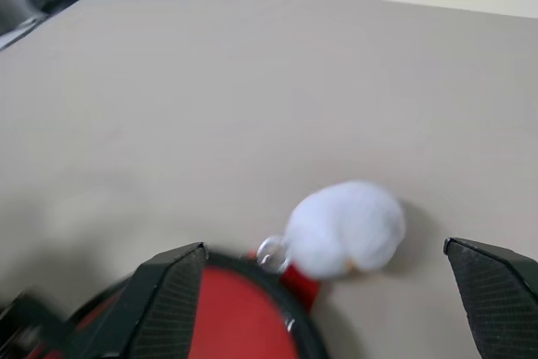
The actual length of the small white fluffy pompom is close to 7 cm.
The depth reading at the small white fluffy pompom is 20 cm.
